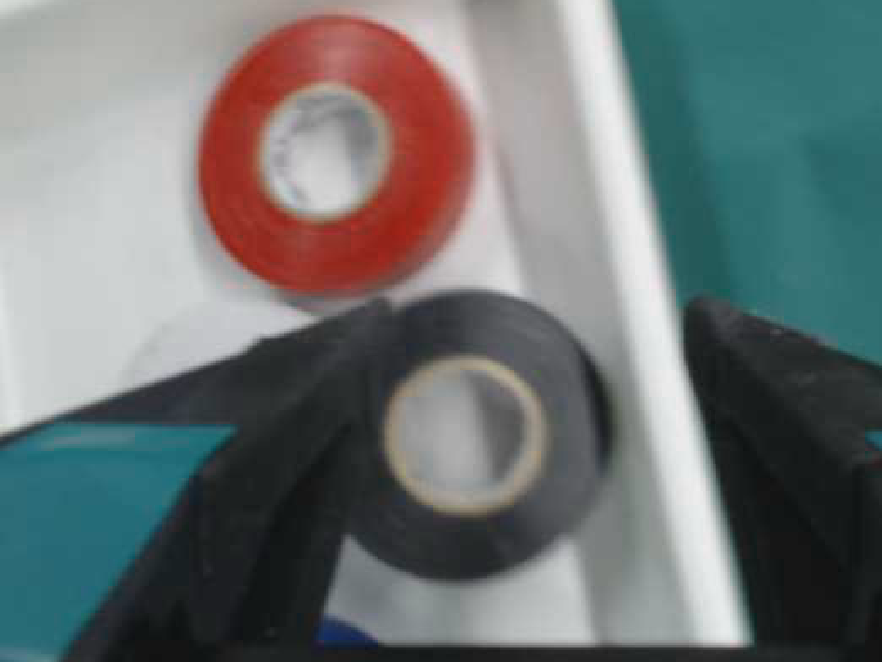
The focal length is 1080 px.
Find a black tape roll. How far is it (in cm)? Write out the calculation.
Pixel: (430, 532)
Edges: (459, 578), (514, 299)
Span in the image = √((514 - 459)² + (578 - 299)²) = 284 px
Physical span ≈ 6.6 cm
Depth = focal length × physical span / span in the image = 1080 × 6.6 / 284 = 25.1 cm
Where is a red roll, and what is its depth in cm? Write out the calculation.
Pixel: (323, 73)
Edges: (235, 257), (430, 62)
Span in the image = √((430 - 235)² + (257 - 62)²) = 276 px
Physical span ≈ 7.1 cm
Depth = focal length × physical span / span in the image = 1080 × 7.1 / 276 = 27.8 cm
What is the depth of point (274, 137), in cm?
28.0
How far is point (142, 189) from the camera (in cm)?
31.2
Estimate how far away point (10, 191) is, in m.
0.324
